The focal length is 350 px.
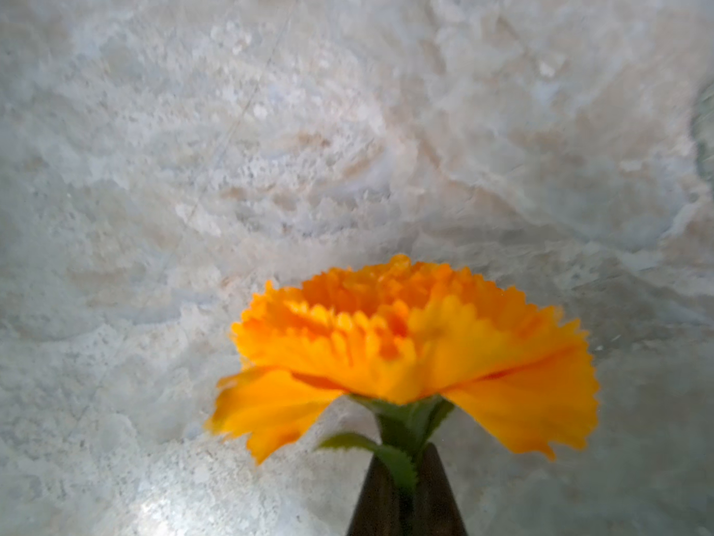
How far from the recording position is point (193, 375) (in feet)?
0.393

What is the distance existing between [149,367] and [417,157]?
0.371 ft

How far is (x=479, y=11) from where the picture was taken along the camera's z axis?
0.139m

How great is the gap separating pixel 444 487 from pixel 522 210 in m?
0.098

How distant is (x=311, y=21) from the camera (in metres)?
0.135

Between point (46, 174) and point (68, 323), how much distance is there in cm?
4.6

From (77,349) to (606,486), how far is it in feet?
0.609

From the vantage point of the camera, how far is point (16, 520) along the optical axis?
114 millimetres

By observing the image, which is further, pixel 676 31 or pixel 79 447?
pixel 676 31

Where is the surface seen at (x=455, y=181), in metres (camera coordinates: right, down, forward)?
(0.039, -0.031, 0.131)

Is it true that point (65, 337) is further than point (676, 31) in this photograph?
No

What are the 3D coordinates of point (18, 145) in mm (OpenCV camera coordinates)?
(-108, -37, 126)

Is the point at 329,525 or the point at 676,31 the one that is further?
the point at 676,31

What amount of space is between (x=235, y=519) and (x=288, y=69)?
0.143m

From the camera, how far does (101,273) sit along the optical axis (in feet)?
0.402

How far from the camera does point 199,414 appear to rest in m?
0.118

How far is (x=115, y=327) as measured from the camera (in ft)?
0.397

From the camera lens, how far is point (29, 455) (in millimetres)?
116

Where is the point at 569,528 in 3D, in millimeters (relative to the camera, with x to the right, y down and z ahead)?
(76, 87, 118)

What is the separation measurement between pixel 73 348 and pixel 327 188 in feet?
0.304

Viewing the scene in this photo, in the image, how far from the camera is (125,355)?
0.394 ft
